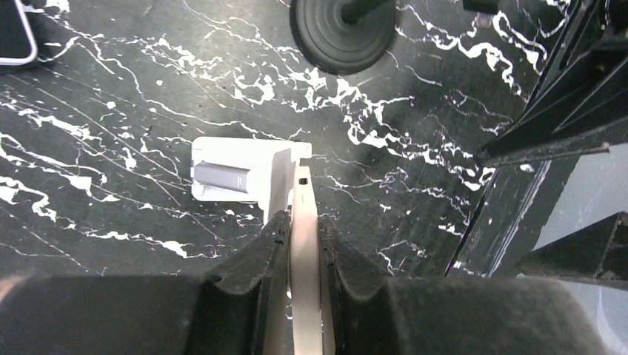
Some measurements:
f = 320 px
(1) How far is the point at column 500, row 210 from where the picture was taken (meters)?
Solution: roughly 0.44 m
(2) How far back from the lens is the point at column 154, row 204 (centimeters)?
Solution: roughly 33 cm
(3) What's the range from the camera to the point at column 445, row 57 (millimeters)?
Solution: roughly 373 mm
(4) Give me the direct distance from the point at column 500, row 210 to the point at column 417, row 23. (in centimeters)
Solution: roughly 28 cm
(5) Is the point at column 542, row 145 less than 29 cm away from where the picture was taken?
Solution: yes
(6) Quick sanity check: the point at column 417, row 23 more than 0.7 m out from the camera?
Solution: no
